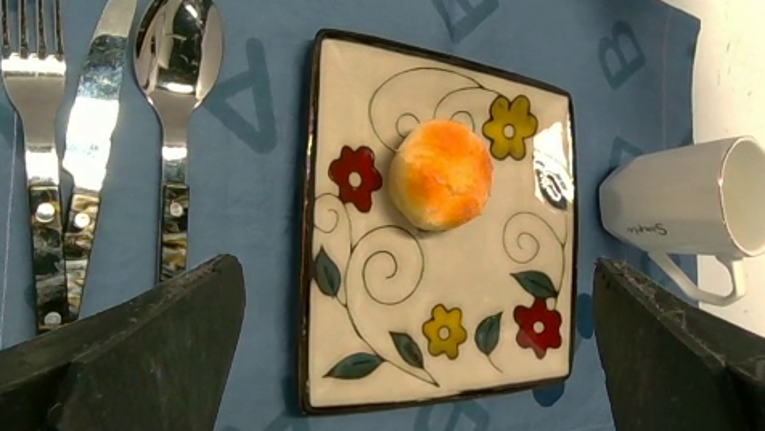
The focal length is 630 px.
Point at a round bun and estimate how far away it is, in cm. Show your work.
Pixel: (441, 171)
Endpoints: (441, 121), (441, 230)
Span in pixels = 230 - 121 = 109 px
Real span: about 6.4 cm
Distance = focal length * real span / span in pixels = 630 * 6.4 / 109 = 37.0 cm
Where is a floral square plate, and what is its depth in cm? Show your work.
Pixel: (415, 316)
Endpoints: (435, 399), (444, 55)
Span in pixels = sqrt((444 - 435)^2 + (399 - 55)^2) = 344 px
Real span: about 21.3 cm
Distance = focal length * real span / span in pixels = 630 * 21.3 / 344 = 39.0 cm
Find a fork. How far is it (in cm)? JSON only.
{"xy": [34, 74], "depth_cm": 27.8}
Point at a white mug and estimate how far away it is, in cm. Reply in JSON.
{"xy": [701, 198], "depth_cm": 42.6}
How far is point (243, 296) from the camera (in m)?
0.152
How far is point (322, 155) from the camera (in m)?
0.348
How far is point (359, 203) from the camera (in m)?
0.365
